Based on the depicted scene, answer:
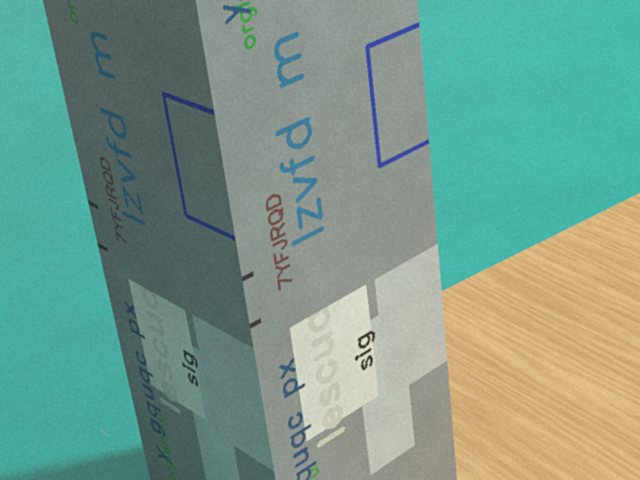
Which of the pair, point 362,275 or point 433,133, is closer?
point 362,275

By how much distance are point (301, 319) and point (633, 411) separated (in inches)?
6.14

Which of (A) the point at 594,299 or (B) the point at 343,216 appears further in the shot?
(A) the point at 594,299

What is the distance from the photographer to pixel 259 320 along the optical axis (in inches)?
13.39

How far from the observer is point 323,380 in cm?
36.4

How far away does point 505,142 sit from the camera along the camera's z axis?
2.150 ft

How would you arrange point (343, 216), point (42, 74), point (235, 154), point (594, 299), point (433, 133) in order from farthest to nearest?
point (42, 74) → point (433, 133) → point (594, 299) → point (343, 216) → point (235, 154)

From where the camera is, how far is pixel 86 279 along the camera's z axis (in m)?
0.580

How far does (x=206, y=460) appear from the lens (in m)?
0.392

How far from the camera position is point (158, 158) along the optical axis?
340mm

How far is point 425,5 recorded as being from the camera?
0.854 metres

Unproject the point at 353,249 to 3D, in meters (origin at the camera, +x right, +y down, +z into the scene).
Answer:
(0.009, 0.003, 0.356)

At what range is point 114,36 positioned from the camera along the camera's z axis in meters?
0.331

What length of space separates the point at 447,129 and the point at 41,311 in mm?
237

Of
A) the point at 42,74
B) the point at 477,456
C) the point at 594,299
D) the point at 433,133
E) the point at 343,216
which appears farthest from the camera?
the point at 42,74

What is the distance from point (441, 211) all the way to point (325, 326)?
0.818 feet

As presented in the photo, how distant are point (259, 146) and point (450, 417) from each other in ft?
0.424

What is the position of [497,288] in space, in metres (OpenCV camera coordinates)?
(0.072, 0.020, 0.532)

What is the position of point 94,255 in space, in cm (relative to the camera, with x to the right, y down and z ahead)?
(-10.4, 0.7, 60.0)

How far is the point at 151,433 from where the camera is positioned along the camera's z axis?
0.415 metres

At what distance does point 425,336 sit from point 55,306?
227 millimetres

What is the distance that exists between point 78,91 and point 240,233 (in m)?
0.069
